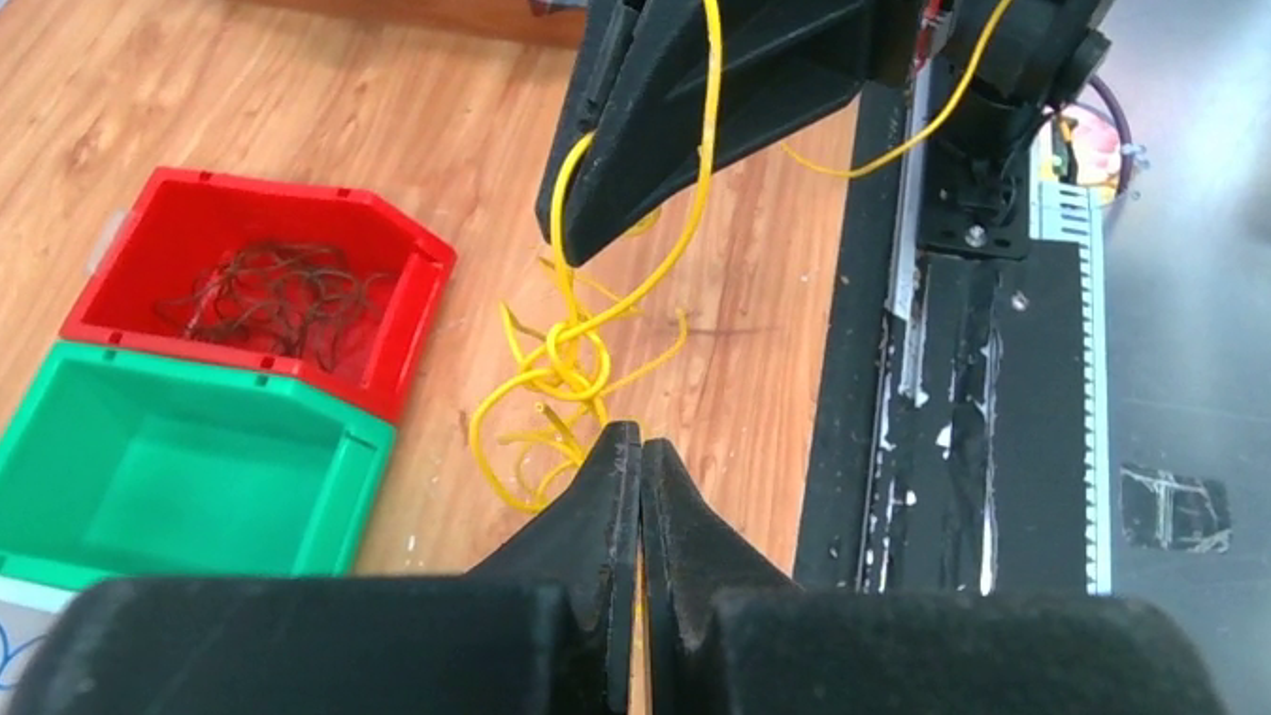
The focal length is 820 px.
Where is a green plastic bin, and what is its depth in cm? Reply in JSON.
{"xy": [178, 466], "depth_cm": 48.2}
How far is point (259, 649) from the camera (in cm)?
3.3
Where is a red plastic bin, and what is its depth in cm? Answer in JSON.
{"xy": [204, 216], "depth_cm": 50.2}
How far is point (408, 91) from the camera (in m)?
0.61
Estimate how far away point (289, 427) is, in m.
0.46
